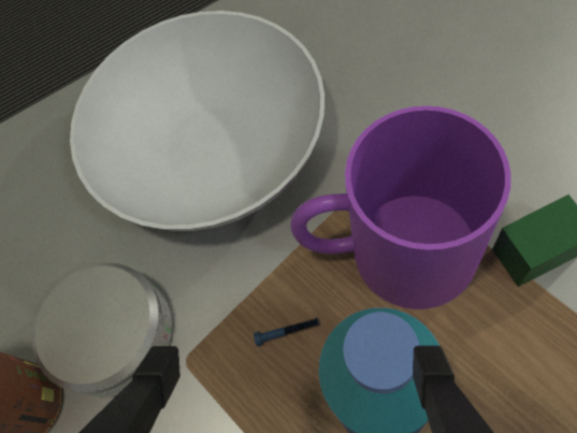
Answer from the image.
**The bolt at <283, 331> and the mug at <417, 200>: distance? Report lengths in meters.**
roughly 0.134 m

**Can you tell how far the bolt at <283, 331> is from the camera? Report lengths in meters.**
roughly 0.383 m

**Please estimate how far the bottle at <377, 372> lies from the can at <99, 329>. Report lengths in meters.**
roughly 0.218 m

**distance camera the surface at <485, 83>
Report lengths in meters.**
roughly 0.448 m

**What's the range from the camera to the can at <99, 329>? Report lengths in meters.**
roughly 0.374 m

**Which of the mug at <417, 200> or the block at <544, 240> is the shorter distance from the camera?**
the block

**Can you estimate how far the surface at <508, 316> is from the block at <544, 240>? Report lengths in meters.**
roughly 0.057 m

